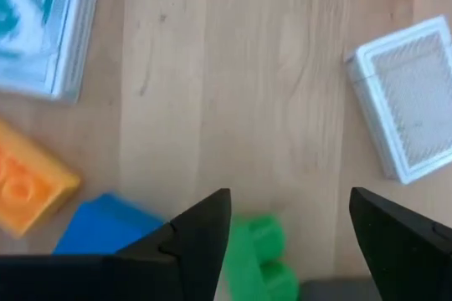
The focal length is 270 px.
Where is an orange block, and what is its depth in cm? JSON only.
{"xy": [23, 188], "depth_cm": 13.5}
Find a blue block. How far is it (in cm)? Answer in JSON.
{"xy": [107, 226], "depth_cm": 13.2}
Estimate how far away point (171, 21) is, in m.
0.162
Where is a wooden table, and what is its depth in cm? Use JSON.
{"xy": [245, 100], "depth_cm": 17.1}
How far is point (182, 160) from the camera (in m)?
0.167
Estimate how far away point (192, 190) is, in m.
0.168
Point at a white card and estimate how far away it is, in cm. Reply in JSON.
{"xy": [417, 96], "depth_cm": 16.9}
